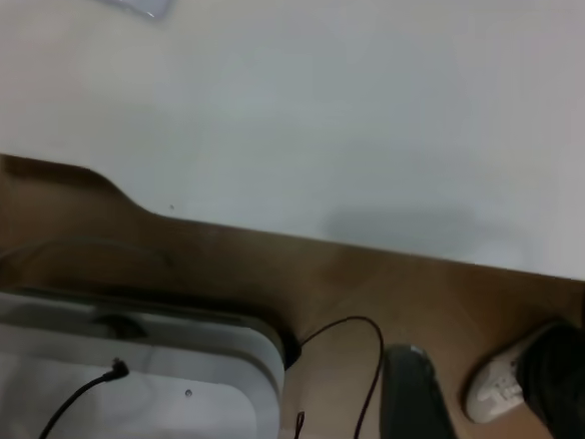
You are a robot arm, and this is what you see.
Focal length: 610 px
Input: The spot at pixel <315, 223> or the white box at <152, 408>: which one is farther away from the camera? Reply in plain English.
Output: I'd go with the white box at <152, 408>.
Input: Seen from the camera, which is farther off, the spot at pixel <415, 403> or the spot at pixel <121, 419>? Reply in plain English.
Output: The spot at pixel <121, 419>, it's more distant.
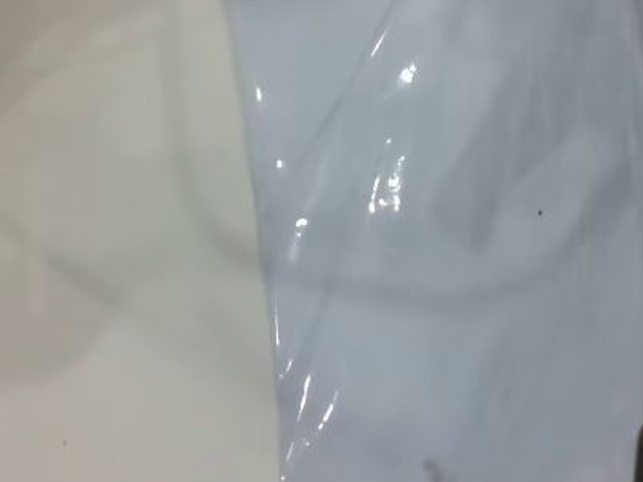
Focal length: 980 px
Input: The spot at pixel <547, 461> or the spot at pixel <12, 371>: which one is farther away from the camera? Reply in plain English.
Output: I'd go with the spot at pixel <12, 371>.
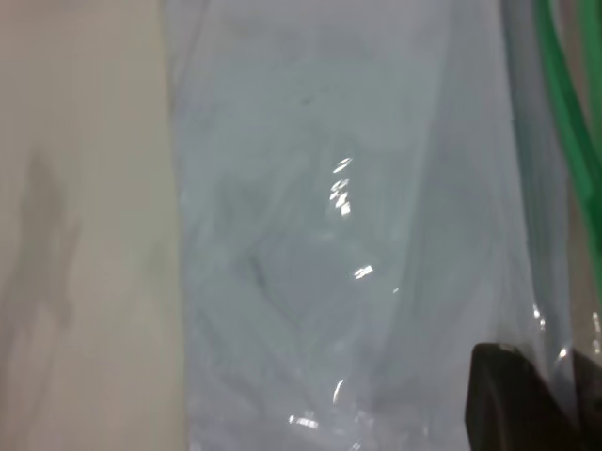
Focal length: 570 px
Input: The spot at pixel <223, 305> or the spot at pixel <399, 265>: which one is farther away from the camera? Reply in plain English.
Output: I'd go with the spot at pixel <223, 305>.
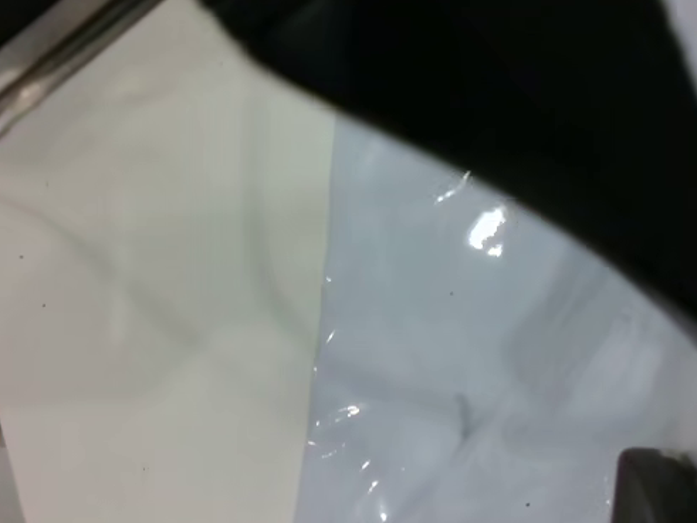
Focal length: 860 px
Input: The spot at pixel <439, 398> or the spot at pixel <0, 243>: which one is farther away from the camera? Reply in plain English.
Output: I'd go with the spot at pixel <0, 243>.
